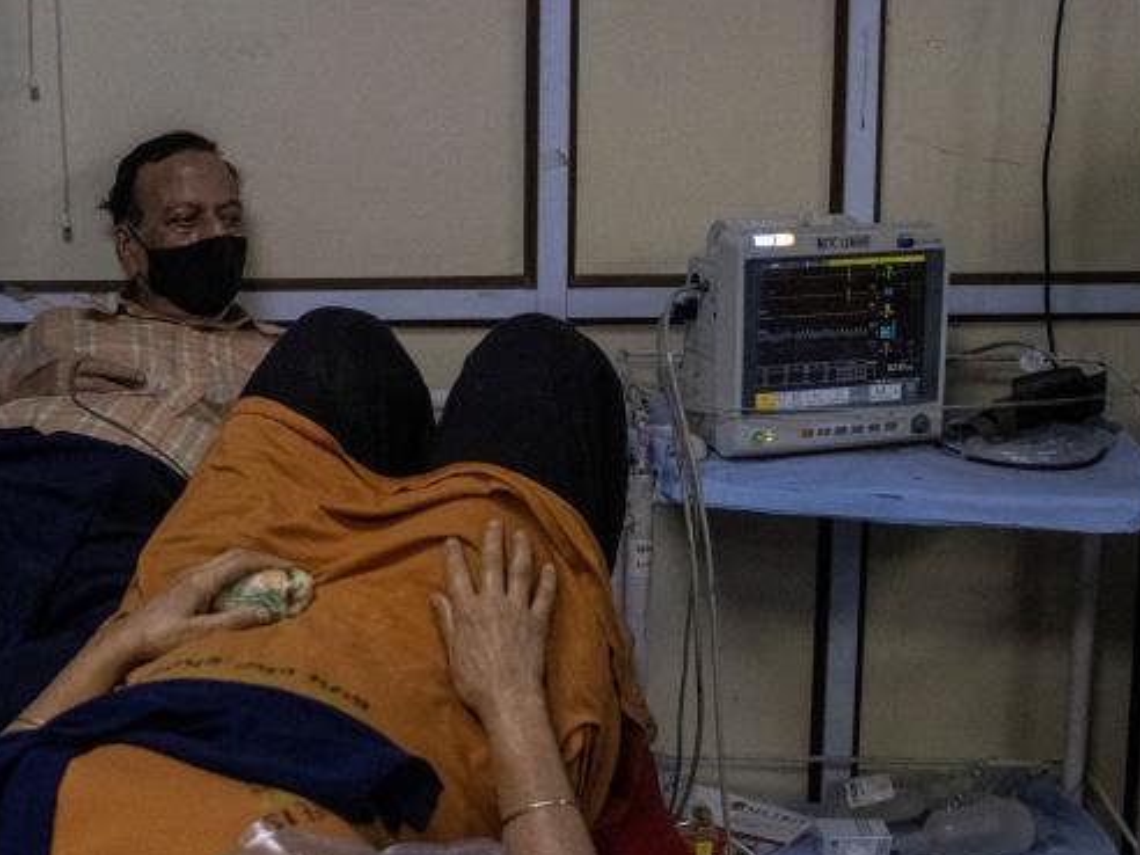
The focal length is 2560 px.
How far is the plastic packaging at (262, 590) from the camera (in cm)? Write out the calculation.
Edge pixels: (217, 596), (313, 591)
Actual size: about 9.6 cm
Size in pixels = sqrt((313 - 217)^2 + (596 - 591)^2) = 96 px
Depth = focal length * actual size / size in pixels = 2560 * 9.6 / 96 = 256.0 cm
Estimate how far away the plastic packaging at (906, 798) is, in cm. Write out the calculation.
Edge pixels: (840, 796), (970, 792)
Actual size: about 17.7 cm
Size in pixels = sqrt((970 - 840)^2 + (796 - 792)^2) = 130 px
Depth = focal length * actual size / size in pixels = 2560 * 17.7 / 130 = 348.6 cm
